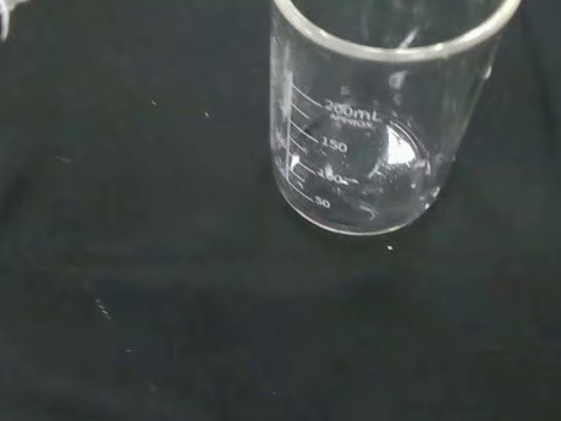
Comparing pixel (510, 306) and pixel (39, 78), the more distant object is pixel (39, 78).
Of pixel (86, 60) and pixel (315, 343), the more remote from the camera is pixel (86, 60).
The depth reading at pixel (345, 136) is 21.7 cm.
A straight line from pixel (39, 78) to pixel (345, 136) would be 14.2 cm long.
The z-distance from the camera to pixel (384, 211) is 25.2 cm.
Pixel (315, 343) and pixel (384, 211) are 5.0 cm apart.
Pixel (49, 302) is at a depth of 24.7 cm.
